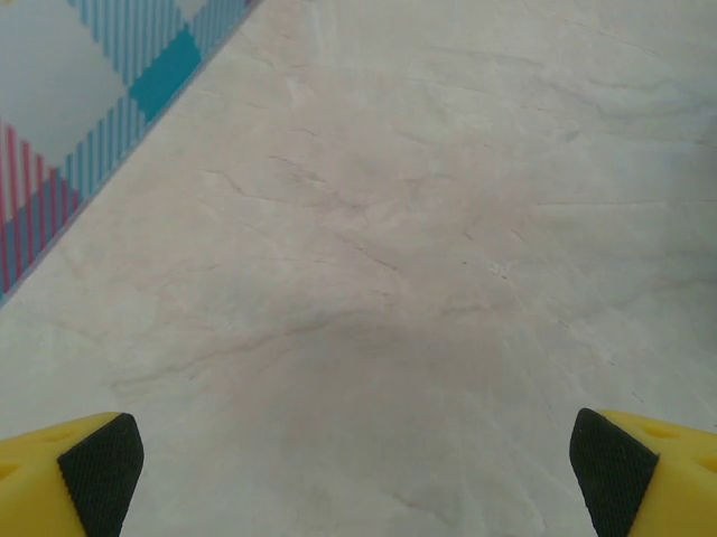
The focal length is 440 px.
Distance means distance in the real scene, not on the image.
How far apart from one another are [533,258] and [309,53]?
0.217m

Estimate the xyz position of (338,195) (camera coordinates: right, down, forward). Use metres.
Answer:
(-0.007, -0.041, 0.244)

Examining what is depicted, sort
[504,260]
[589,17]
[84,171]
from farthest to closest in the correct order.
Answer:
[84,171], [589,17], [504,260]

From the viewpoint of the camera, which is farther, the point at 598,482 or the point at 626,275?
the point at 626,275

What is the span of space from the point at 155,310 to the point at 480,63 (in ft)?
0.809

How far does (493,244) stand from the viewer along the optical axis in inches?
8.47

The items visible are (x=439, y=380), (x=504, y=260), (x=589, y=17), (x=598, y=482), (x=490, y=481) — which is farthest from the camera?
(x=589, y=17)

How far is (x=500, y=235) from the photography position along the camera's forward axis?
0.217m

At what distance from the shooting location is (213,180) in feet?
0.863

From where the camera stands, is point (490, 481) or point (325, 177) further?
point (325, 177)

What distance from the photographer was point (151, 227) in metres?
0.251

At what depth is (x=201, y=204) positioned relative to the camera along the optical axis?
0.255 m

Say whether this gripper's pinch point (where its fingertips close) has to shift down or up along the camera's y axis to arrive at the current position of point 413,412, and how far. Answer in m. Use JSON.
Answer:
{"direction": "down", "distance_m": 0.024}

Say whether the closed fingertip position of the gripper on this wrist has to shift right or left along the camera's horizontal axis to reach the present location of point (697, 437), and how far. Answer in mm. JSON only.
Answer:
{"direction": "right", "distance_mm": 58}

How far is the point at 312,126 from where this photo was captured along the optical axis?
27.4cm

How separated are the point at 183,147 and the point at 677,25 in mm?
321

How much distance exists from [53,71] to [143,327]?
199 millimetres

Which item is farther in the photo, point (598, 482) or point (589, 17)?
point (589, 17)

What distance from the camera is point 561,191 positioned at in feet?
0.737

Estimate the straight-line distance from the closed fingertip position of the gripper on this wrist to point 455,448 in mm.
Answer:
96

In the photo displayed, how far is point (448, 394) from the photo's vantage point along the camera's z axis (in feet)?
0.601

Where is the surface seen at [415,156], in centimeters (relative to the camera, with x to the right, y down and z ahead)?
(3.6, -6.5, 25.0)

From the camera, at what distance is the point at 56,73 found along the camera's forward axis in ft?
0.953

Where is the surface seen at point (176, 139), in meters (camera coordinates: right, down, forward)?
(-0.115, -0.086, 0.286)

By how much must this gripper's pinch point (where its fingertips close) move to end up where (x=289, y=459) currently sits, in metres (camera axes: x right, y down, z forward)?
(-0.026, 0.042, 0.086)

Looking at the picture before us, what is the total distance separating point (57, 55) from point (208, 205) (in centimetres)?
15.7

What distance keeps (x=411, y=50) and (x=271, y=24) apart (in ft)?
0.387
